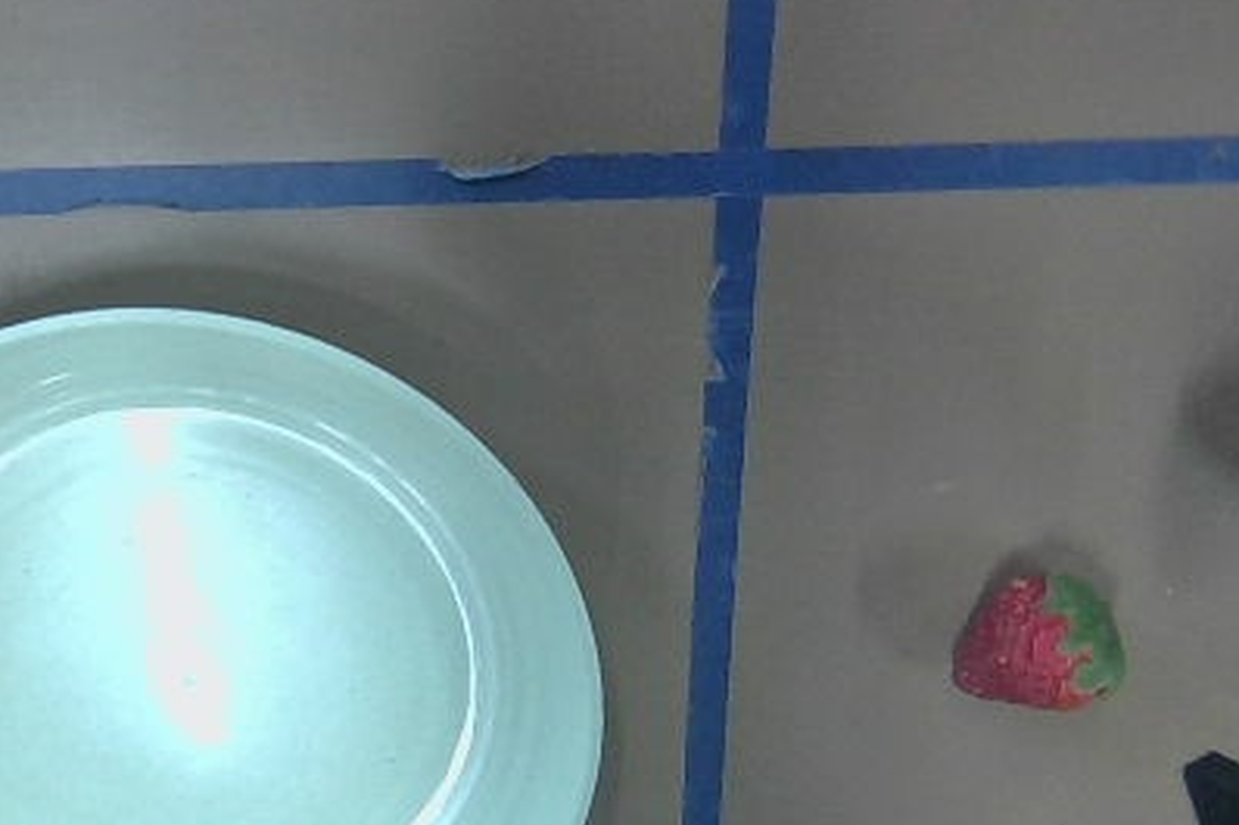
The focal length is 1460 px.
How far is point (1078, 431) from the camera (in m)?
0.328
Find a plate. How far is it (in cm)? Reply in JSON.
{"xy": [163, 589], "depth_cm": 34.0}
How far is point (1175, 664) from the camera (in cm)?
35.1
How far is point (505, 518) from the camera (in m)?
0.318
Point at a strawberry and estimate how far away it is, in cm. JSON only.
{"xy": [1035, 649], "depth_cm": 32.1}
